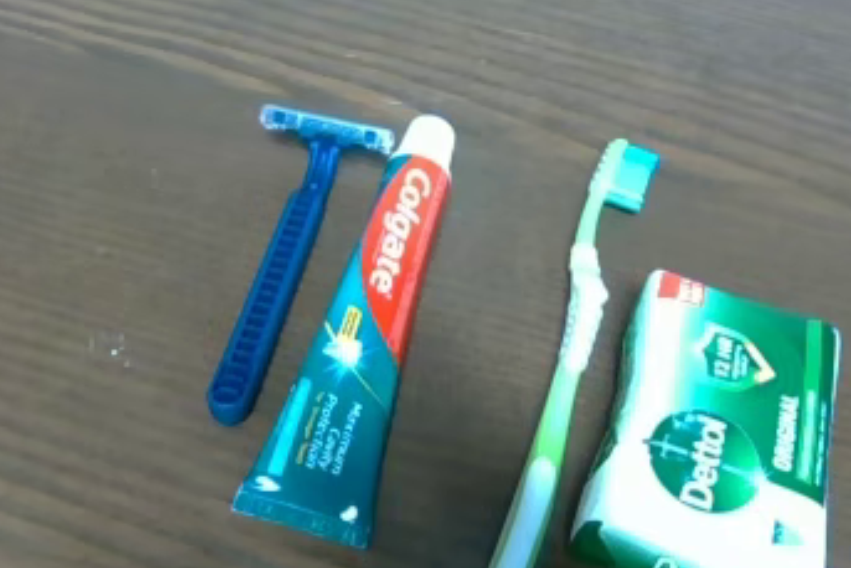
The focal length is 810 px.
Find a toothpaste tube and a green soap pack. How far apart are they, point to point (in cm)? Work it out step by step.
Toothpaste tube: at (311, 487), depth ≈ 20.3 cm
Green soap pack: at (703, 507), depth ≈ 18.7 cm
Gap in the image plane ≈ 9.3 cm
Depth gap = 20.3 − 18.7 = 1.6 cm
Straight-line distance = √(gap in the image plane² + depth gap²) = √(9.3² + 1.6²) = 9.4 cm
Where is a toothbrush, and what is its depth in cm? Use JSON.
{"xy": [626, 169], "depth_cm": 27.7}
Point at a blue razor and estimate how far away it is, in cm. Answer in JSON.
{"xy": [333, 135], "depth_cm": 27.1}
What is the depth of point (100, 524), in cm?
20.1
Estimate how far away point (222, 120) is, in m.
0.28
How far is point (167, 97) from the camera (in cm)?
28.4
